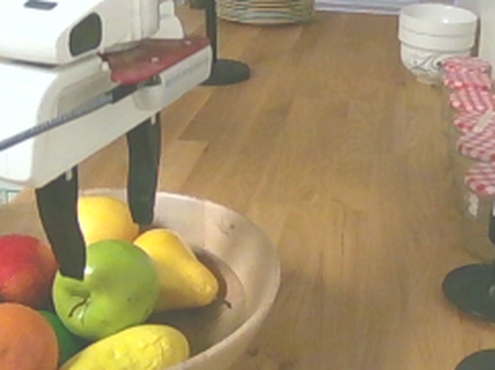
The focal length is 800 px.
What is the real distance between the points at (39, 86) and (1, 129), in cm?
3.8
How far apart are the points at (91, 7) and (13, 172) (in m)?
0.112
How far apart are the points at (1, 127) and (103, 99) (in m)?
0.080
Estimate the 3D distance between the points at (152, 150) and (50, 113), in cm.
14.5
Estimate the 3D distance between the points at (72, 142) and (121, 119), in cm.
5.5
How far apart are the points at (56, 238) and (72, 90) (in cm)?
11.3
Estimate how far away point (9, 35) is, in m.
0.476
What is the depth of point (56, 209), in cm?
54.7
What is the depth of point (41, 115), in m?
0.484
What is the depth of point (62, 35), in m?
0.476
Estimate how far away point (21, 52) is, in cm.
47.6
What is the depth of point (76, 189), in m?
0.550
